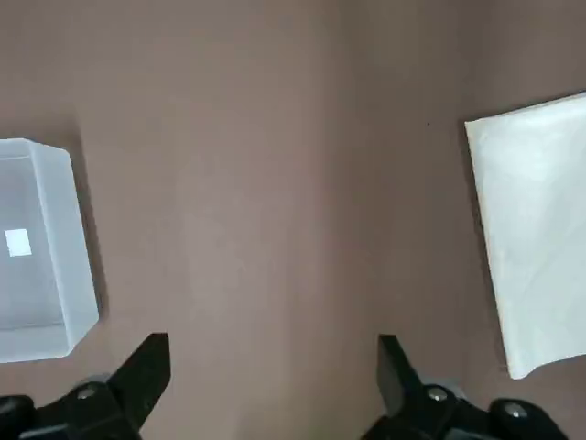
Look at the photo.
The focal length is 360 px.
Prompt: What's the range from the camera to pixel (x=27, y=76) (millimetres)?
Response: 562 mm.

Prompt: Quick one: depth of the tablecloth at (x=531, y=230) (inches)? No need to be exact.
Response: 24 in.

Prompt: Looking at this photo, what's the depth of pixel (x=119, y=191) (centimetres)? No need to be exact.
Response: 59 cm.

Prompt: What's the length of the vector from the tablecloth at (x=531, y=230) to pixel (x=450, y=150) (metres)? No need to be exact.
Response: 0.20 m.

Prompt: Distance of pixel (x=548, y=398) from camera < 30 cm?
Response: No.

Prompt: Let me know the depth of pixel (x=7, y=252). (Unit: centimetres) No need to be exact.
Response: 60 cm.

